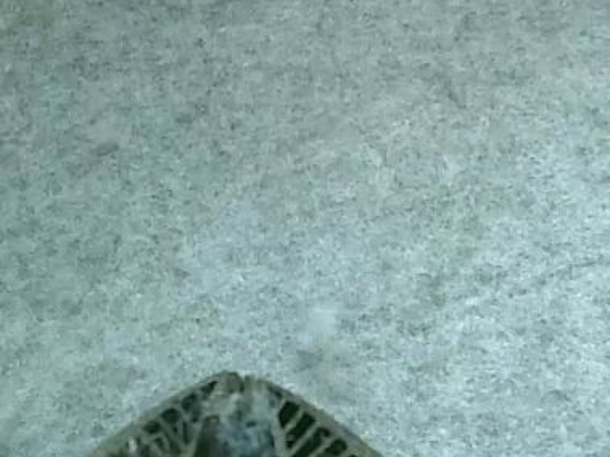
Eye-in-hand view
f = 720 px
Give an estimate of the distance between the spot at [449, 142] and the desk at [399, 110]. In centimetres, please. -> 2.1 centimetres
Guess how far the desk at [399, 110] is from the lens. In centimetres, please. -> 25.0 centimetres
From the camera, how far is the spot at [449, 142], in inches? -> 9.5 inches
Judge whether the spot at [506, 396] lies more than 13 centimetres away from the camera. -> yes
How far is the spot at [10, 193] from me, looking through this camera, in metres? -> 0.236 metres
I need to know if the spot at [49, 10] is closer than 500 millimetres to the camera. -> yes
